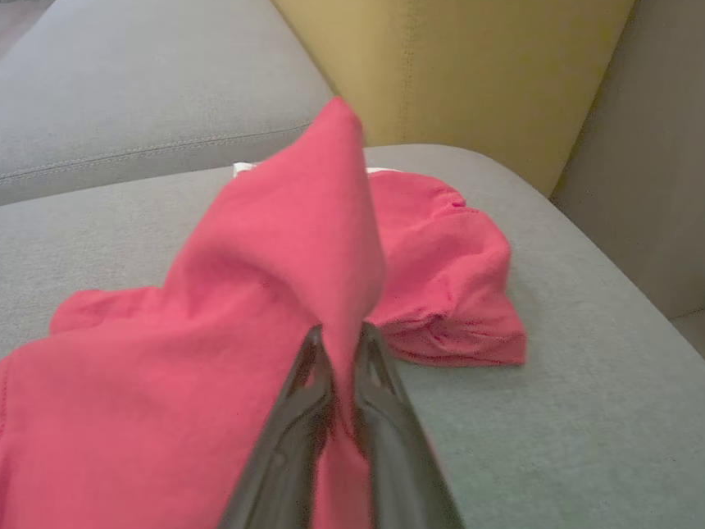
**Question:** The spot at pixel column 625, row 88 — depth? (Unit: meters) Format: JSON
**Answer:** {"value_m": 0.549}

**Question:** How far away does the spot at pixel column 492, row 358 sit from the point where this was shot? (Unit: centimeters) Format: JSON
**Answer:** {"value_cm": 21.8}

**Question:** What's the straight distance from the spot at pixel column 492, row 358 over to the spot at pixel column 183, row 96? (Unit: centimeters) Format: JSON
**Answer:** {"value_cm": 50.7}

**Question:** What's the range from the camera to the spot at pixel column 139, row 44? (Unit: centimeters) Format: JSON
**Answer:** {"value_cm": 65.2}

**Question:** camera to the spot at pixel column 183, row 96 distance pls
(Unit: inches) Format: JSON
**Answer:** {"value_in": 21.0}

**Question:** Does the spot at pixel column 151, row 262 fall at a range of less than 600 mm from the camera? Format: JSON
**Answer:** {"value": true}

